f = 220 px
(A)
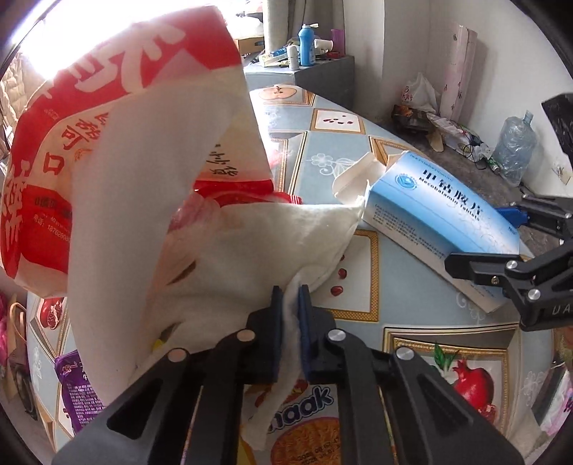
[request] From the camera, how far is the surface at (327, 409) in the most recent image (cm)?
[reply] 9.0 centimetres.
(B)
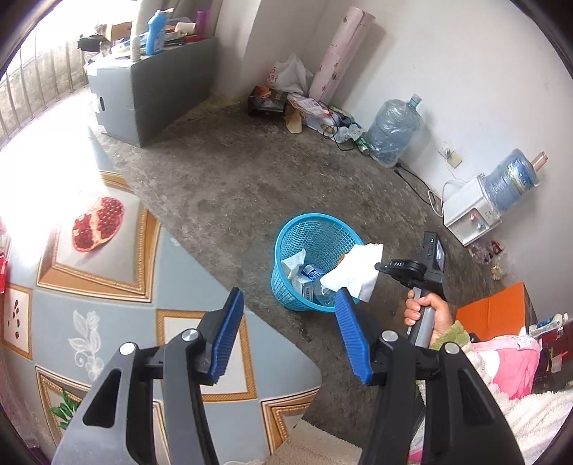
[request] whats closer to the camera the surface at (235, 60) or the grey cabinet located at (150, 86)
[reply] The grey cabinet located at (150, 86).
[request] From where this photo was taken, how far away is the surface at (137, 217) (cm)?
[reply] 16.0 centimetres.
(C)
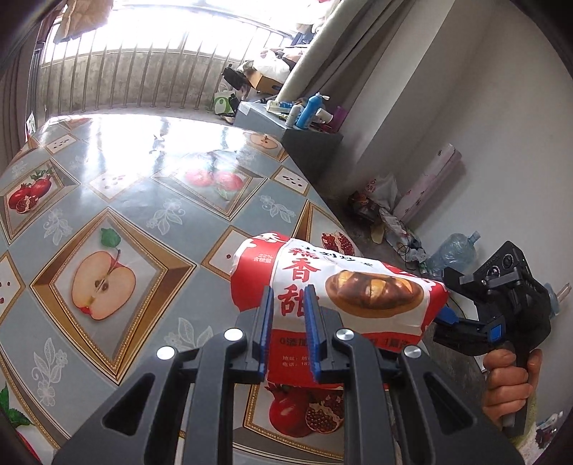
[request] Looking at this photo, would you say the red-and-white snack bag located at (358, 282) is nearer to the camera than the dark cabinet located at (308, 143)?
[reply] Yes.
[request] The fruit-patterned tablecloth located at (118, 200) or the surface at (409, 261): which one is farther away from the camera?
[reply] The surface at (409, 261).
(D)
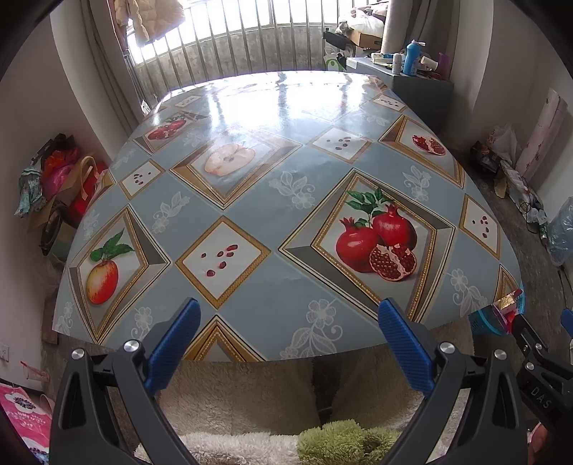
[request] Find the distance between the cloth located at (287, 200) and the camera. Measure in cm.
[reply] 21.4 centimetres.
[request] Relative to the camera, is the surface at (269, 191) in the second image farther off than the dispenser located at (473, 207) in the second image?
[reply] No.
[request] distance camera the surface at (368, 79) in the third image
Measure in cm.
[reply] 105.5 centimetres.
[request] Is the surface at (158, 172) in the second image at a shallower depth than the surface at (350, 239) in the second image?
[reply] No.
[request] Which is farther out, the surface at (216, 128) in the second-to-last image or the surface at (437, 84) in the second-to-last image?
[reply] The surface at (437, 84) in the second-to-last image.
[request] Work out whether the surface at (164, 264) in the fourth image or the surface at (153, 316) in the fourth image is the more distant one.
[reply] The surface at (164, 264) in the fourth image.
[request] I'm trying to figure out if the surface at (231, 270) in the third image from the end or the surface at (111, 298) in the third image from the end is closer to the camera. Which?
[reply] The surface at (111, 298) in the third image from the end.
